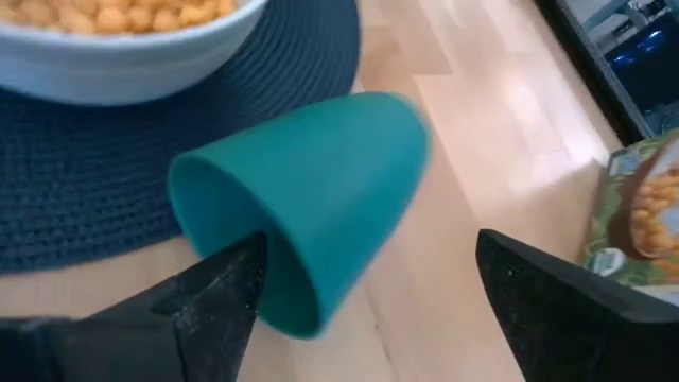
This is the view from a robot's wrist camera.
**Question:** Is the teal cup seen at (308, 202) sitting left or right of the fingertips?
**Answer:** Left.

